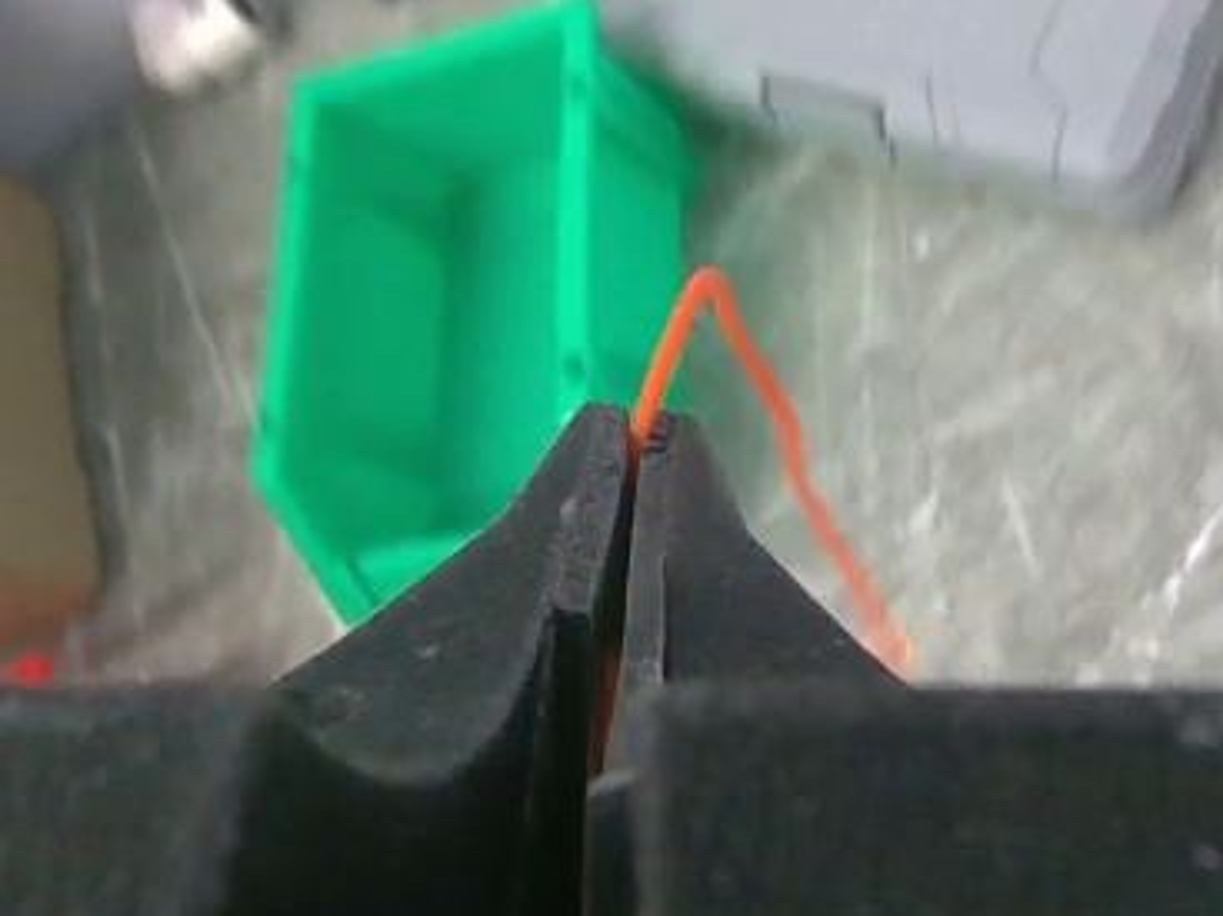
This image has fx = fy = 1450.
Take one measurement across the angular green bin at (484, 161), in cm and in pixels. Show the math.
True size ≈ 12.7 cm
Edges: (276, 285), (660, 327)
Size in the image = √((660 - 276)² + (327 - 285)²) = 386 px
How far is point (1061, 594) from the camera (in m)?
0.398
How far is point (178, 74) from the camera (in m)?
0.622
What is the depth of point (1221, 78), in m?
0.428
